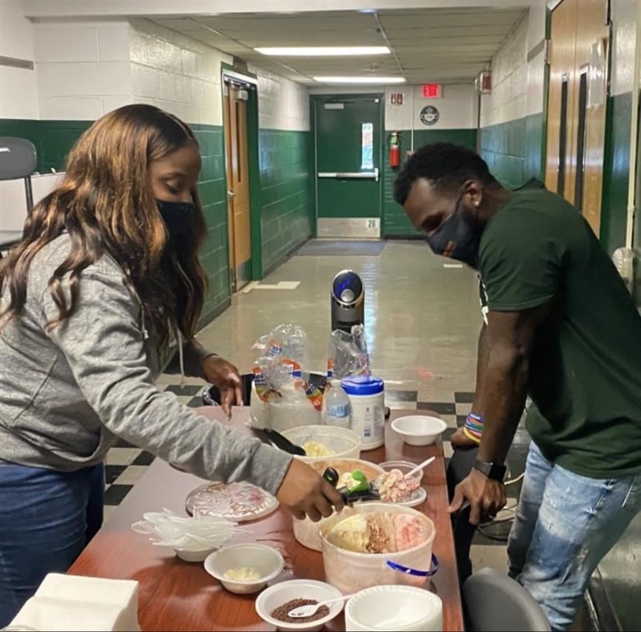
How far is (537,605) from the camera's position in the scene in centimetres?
129

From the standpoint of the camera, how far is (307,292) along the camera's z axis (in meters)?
7.93

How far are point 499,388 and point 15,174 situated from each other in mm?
2643

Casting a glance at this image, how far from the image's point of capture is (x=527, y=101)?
16.7ft

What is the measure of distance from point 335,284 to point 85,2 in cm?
284

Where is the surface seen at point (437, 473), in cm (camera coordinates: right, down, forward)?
(27, 37, 186)

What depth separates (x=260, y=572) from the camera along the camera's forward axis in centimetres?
143

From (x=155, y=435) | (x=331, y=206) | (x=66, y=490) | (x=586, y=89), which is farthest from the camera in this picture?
(x=331, y=206)

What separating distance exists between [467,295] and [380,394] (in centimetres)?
591

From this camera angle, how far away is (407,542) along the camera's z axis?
142cm

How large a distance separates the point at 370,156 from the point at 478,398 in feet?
34.5

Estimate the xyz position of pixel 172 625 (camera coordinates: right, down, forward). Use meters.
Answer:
(-0.24, 0.50, 1.29)

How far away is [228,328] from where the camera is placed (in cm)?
648

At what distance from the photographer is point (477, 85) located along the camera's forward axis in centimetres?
1025

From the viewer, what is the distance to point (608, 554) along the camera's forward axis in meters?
2.55

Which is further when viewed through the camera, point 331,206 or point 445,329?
point 331,206

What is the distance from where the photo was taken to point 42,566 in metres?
1.56

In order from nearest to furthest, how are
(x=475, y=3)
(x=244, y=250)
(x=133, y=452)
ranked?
(x=133, y=452)
(x=475, y=3)
(x=244, y=250)

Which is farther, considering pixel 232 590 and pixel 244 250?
pixel 244 250

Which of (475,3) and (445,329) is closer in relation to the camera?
(475,3)

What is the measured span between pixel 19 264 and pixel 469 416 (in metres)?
1.23

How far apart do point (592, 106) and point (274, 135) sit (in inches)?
278

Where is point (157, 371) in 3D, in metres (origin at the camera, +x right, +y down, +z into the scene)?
(-0.33, 0.11, 1.61)
